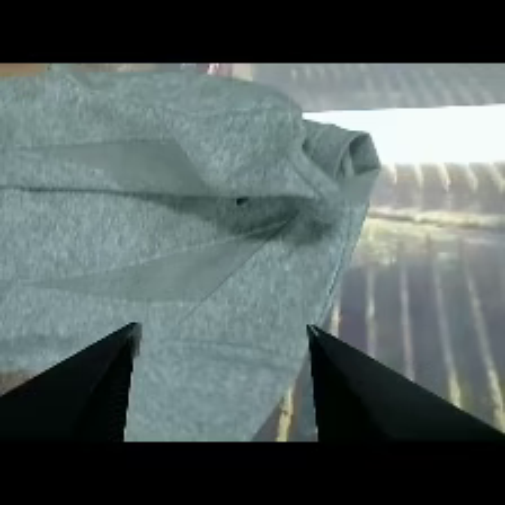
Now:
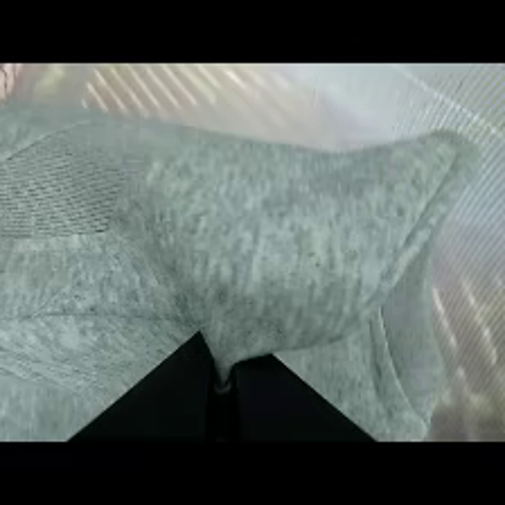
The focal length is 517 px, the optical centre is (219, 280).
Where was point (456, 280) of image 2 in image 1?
[431, 255]
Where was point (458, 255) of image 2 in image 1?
[432, 240]
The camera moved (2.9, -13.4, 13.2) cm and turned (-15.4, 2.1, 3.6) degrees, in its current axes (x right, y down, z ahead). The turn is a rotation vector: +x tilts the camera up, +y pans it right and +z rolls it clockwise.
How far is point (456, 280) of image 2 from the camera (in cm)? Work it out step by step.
In image 1: (431, 255)
Lens distortion: small
Corrected for the turn = (431, 255) rotated by (15.4, -2.1, -3.6) degrees = (413, 98)
Shift in y = 98 - 280 = -182 px
Pixels from centre = 98 - 280 = -182 px
Depth = (focal length * move down - pixels from centre * move ahead) / shift = (517 * (-13.4) - (-182) * 13.2) / (-182) = (-6927.8 - (-2402.4)) / (-182) = -4525.4 / (-182) = 24.9 cm
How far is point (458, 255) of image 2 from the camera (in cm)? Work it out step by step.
In image 1: (432, 240)
Lens distortion: small
Corrected for the turn = (432, 240) rotated by (15.4, -2.1, -3.6) degrees = (415, 82)
Shift in y = 82 - 255 = -173 px
Pixels from centre = 82 - 280 = -198 px
Depth = (focal length * move down - pixels from centre * move ahead) / shift = (517 * (-13.4) - (-198) * 13.2) / (-173) = (-6927.8 - (-2613.6)) / (-173) = -4314.2 / (-173) = 24.9 cm
